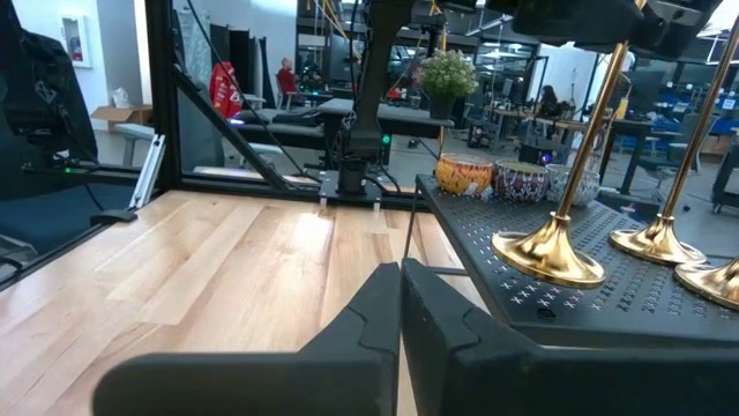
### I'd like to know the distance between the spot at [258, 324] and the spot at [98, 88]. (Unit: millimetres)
3494

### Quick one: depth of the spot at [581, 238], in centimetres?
32.9

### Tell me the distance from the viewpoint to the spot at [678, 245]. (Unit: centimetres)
29.7

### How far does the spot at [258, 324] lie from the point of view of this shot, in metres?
0.381

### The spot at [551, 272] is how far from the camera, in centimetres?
22.9

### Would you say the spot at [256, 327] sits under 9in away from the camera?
no

